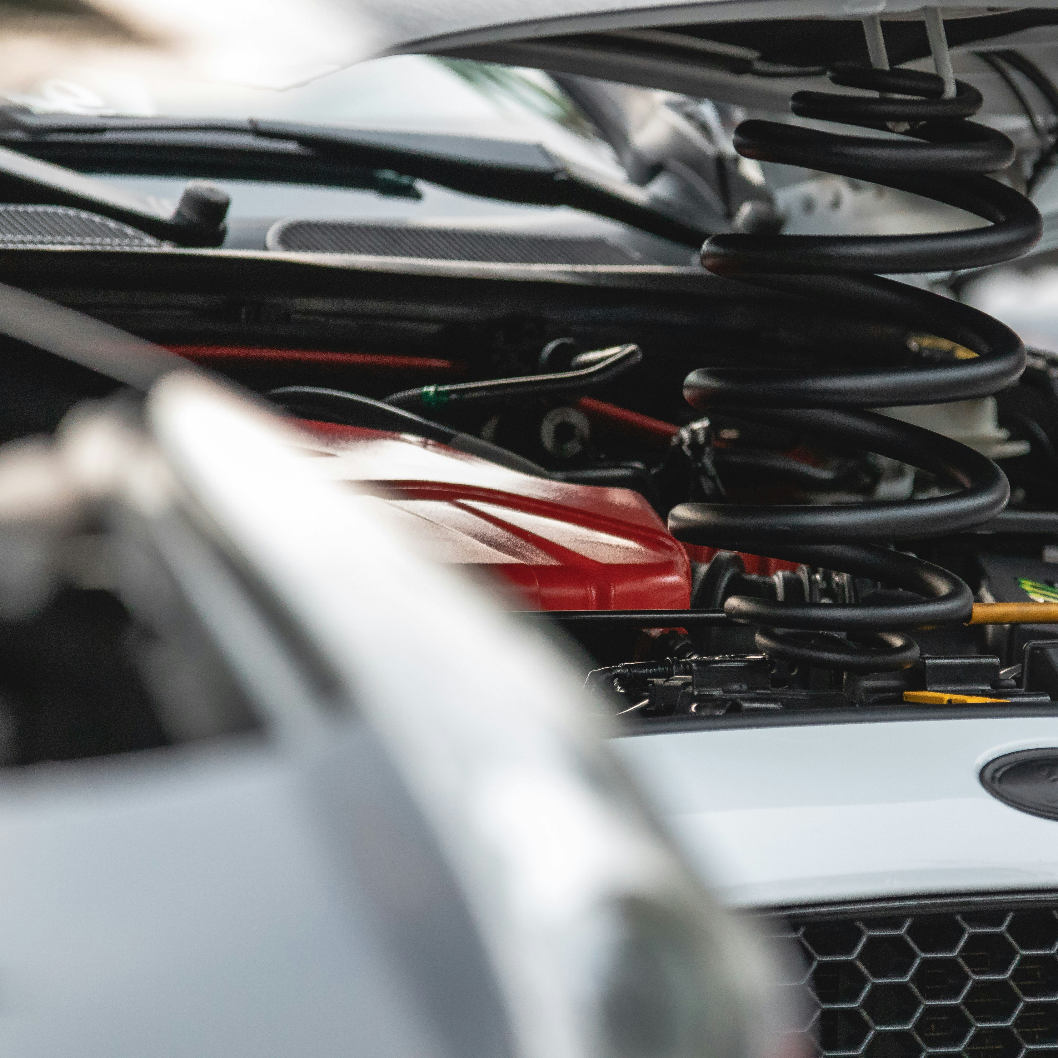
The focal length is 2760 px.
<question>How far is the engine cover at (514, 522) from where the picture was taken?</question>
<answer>165 cm</answer>
